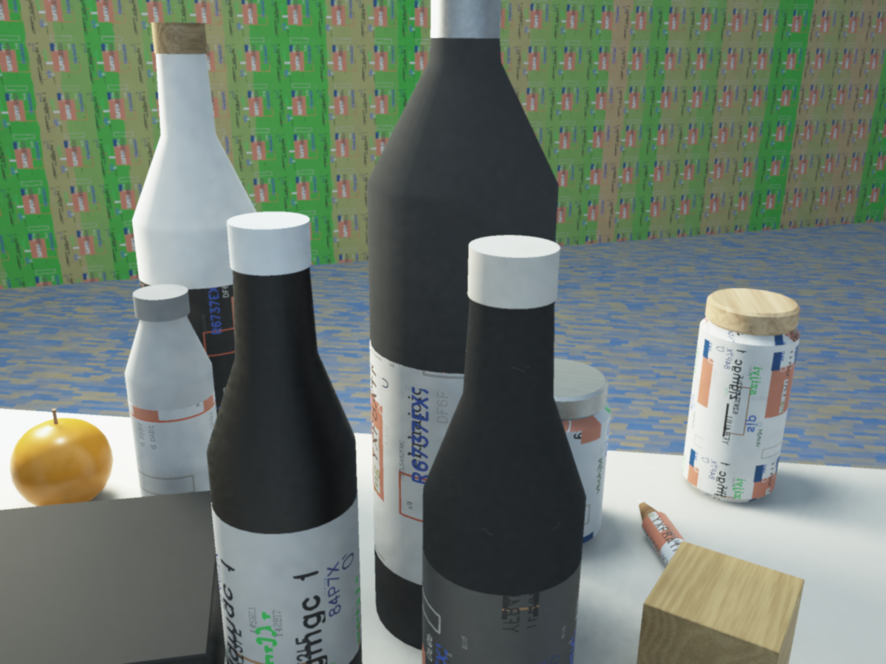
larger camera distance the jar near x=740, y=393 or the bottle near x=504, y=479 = The jar
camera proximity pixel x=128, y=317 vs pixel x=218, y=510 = Pixel x=218, y=510
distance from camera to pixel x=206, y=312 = 50.4 cm
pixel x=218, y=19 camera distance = 310.2 cm
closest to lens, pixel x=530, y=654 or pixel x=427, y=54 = Pixel x=530, y=654
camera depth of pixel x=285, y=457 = 31.0 cm
